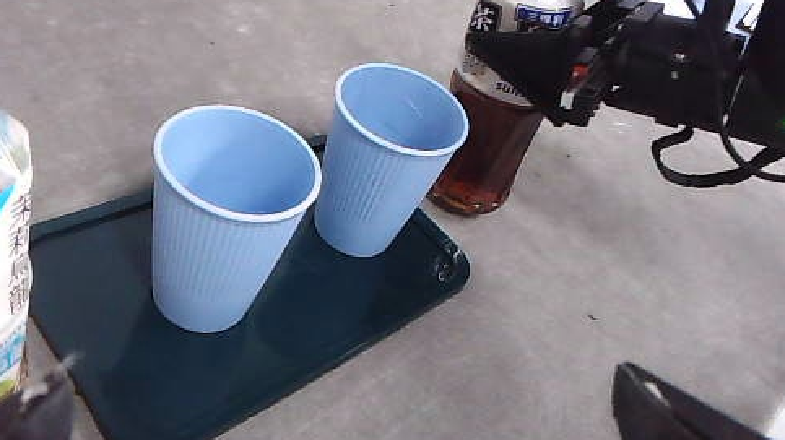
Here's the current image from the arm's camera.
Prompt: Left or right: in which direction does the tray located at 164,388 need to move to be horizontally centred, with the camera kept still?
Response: Right.

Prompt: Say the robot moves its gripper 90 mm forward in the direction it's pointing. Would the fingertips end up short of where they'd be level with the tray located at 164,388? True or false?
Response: True.

